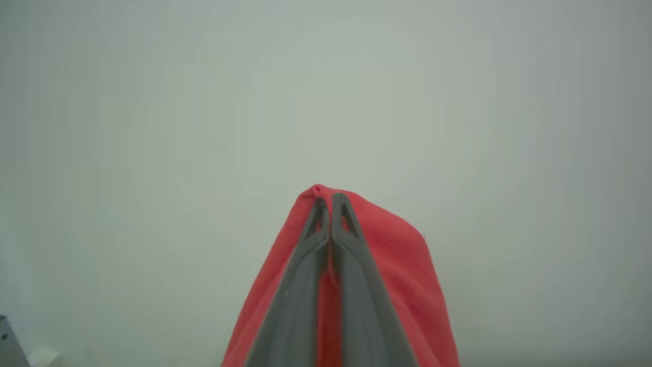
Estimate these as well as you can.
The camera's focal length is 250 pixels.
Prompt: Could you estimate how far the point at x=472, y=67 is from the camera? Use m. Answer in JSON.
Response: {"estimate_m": 0.419}

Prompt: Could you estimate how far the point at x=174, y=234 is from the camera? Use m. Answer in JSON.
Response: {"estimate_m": 0.476}

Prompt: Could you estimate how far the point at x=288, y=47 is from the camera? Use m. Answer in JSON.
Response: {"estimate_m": 0.435}

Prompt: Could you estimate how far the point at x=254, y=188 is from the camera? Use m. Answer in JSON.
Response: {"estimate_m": 0.462}

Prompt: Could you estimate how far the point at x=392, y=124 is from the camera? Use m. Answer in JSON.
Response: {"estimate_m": 0.440}

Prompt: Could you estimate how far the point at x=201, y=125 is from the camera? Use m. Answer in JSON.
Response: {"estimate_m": 0.453}

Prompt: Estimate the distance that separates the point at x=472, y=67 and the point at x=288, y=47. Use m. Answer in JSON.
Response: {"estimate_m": 0.327}

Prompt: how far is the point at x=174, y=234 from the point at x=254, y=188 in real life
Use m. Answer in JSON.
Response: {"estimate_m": 0.188}

